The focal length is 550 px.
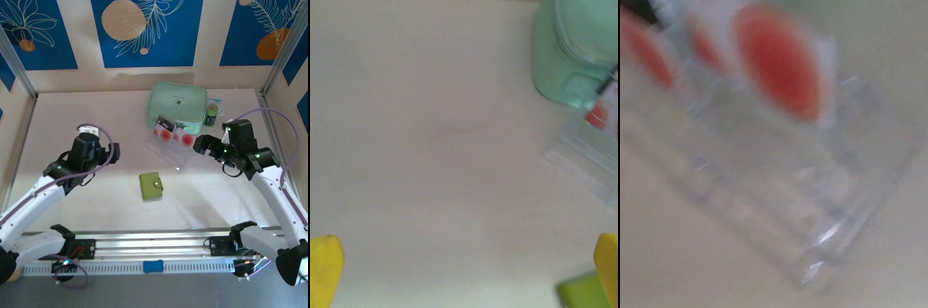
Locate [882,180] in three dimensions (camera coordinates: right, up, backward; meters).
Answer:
(0.057, -0.015, -0.294)

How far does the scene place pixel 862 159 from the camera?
0.301 meters

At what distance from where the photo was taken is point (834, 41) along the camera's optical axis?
12.81 inches

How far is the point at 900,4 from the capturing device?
31.0cm

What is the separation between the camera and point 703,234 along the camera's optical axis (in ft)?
1.128

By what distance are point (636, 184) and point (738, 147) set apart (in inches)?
3.38

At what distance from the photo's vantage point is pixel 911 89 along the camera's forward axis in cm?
29.7

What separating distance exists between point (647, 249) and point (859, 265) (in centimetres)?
14.9

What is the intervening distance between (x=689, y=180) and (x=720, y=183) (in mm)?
25

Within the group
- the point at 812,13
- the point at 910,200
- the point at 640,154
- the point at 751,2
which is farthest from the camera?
the point at 640,154

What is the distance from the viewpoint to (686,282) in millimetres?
344

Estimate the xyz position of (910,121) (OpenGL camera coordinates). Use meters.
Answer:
(0.071, 0.016, -0.294)

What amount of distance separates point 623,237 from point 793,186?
13.4 centimetres

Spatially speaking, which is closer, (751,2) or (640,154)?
(751,2)

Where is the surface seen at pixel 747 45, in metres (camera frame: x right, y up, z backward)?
(-0.011, 0.045, -0.238)

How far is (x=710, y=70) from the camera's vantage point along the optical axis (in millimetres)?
279

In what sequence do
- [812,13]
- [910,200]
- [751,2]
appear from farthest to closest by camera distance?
[812,13]
[910,200]
[751,2]

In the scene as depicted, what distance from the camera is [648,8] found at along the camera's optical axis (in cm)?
26.8

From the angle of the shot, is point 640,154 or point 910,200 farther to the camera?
point 640,154

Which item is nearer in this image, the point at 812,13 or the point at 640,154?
the point at 812,13

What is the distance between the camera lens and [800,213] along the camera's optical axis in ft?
1.028

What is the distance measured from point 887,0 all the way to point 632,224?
21.6 centimetres

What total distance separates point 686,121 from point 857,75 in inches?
4.64
